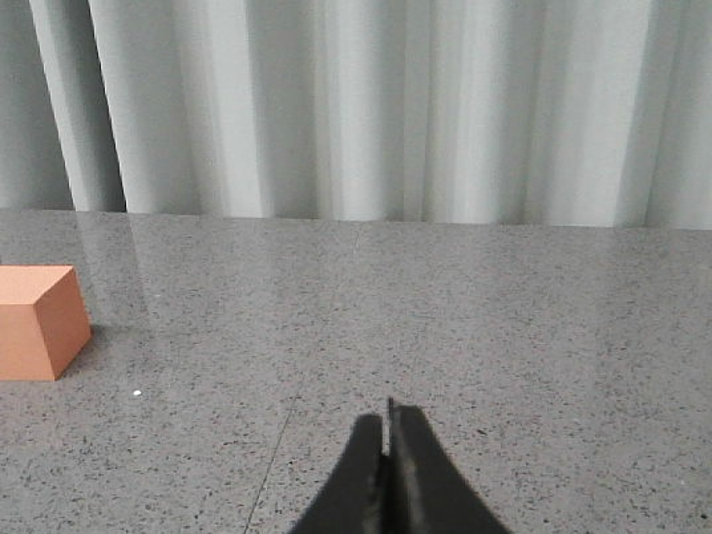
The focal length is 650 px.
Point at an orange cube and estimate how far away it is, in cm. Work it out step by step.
Position in the image: (24, 326)
Edge pixels: (23, 266), (23, 379)
Span in pixels = 379 - 266 = 113 px
Real span ≈ 8.1 cm
Depth = focal length · real span / span in pixels = 650 · 8.1 / 113 = 46.6 cm
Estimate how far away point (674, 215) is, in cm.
72.4
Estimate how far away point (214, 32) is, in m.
0.67
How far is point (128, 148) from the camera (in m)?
0.73
